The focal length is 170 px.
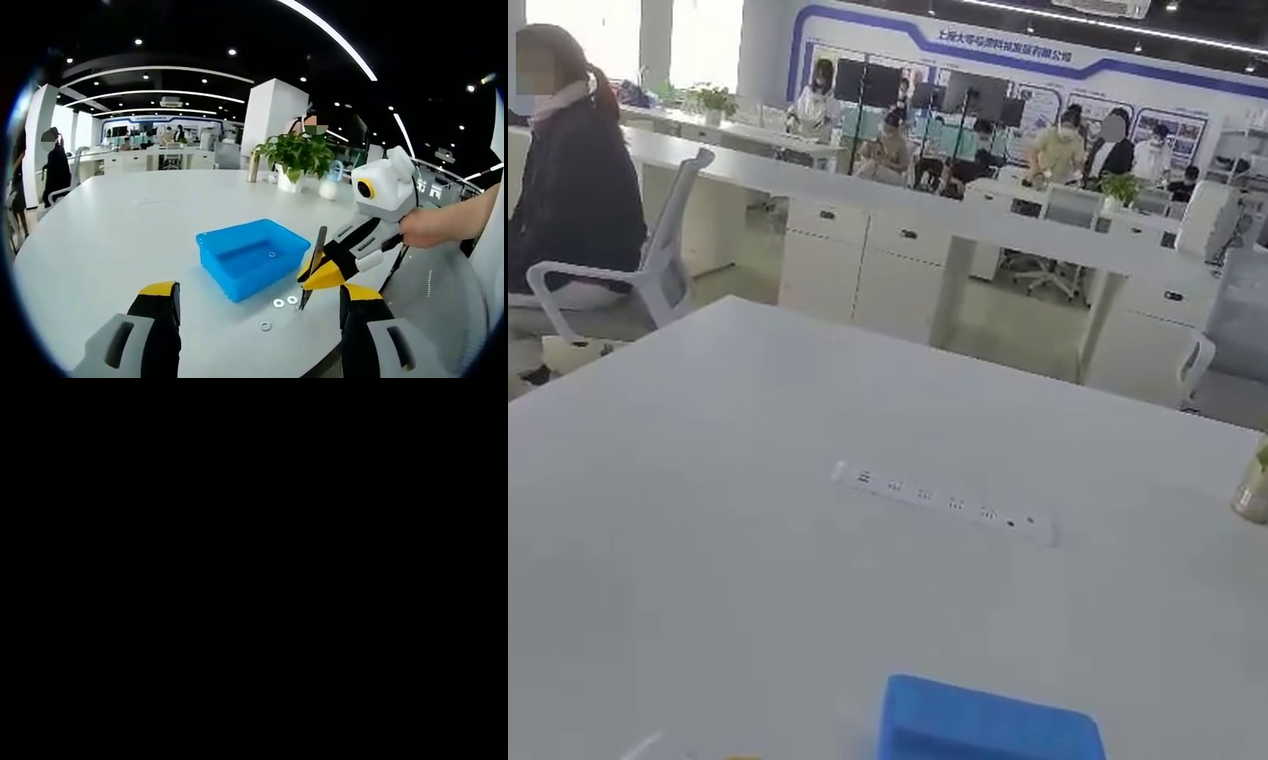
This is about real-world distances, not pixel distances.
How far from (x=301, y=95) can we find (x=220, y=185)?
10.483 ft

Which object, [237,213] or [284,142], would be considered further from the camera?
[284,142]

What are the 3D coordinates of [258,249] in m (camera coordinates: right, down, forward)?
(-0.009, 0.091, 0.334)

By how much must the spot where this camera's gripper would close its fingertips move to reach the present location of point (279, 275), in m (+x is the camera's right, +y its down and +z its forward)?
(0.024, 0.055, 0.135)

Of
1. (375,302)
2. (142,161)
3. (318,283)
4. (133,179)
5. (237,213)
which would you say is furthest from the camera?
(142,161)

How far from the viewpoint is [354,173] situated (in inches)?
6.99

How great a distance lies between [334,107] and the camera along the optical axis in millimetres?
3502

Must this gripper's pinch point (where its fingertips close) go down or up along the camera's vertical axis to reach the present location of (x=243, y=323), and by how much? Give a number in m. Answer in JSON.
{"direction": "down", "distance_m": 0.093}

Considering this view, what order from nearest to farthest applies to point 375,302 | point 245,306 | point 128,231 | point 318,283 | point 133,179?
point 375,302, point 318,283, point 245,306, point 128,231, point 133,179

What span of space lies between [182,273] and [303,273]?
0.620ft

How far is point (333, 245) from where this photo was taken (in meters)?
0.19

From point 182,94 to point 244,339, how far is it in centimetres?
540.7

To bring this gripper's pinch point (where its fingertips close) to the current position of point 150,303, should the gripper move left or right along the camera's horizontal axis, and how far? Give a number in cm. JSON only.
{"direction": "left", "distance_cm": 6.5}

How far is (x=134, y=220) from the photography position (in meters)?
0.34

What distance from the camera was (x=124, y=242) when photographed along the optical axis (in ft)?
0.84

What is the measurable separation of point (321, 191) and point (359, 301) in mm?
801

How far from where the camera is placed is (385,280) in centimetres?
26.3

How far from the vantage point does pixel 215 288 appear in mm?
222

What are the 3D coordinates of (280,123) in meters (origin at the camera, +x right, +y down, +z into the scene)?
(0.343, -1.562, 2.916)

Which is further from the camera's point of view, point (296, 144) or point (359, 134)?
point (359, 134)

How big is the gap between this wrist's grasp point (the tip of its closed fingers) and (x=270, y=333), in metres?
0.11

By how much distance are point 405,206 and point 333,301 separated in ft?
0.60

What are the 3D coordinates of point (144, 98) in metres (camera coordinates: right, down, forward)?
(-3.684, -3.354, 3.435)

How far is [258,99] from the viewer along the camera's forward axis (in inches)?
115.01

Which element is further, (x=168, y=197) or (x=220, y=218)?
(x=168, y=197)

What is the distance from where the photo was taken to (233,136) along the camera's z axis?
4977 mm

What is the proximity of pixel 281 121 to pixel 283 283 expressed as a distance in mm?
3197
